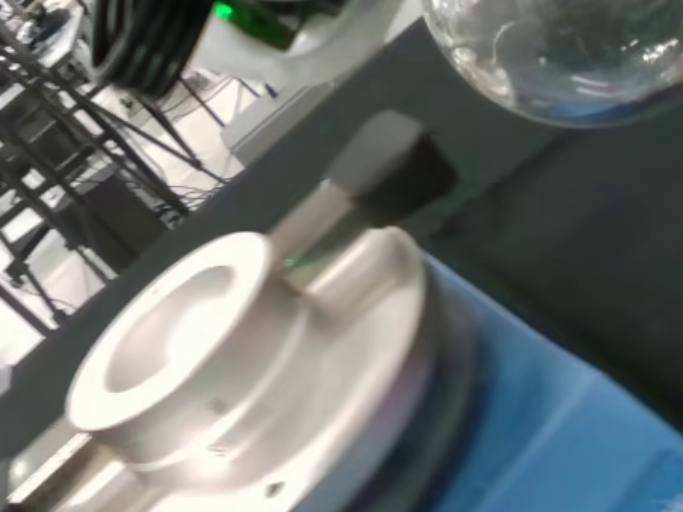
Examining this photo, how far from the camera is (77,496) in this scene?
10.66 inches

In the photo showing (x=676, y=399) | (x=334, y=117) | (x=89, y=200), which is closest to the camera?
(x=676, y=399)

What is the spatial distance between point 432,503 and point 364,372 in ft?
0.122

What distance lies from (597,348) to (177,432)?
168mm

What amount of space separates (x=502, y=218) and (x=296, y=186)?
0.790ft

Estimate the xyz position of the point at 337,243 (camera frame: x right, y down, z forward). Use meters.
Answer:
(-0.001, -0.004, 0.269)

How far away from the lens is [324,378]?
25.3 centimetres

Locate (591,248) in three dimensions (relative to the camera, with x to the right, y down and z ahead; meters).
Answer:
(0.105, -0.003, 0.389)

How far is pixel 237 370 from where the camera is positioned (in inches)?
9.61

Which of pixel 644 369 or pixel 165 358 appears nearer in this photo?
pixel 165 358

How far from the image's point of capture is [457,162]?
53.0 centimetres

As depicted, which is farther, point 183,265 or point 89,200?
point 89,200

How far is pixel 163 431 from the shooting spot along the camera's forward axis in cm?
24.5

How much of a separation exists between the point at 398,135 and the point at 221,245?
68 millimetres

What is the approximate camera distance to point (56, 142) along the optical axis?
8.207 feet

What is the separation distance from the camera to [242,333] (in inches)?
9.63

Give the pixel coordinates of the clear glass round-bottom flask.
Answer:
(597, 6)

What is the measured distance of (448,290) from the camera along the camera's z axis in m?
0.273
